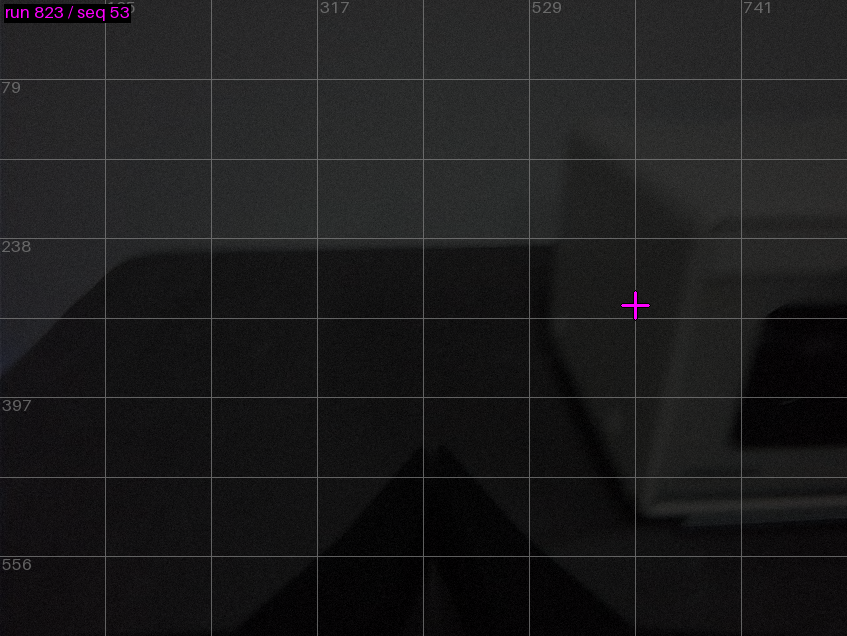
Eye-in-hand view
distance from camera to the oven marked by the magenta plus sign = 320 mm
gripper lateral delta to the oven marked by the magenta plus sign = right: 106 mm
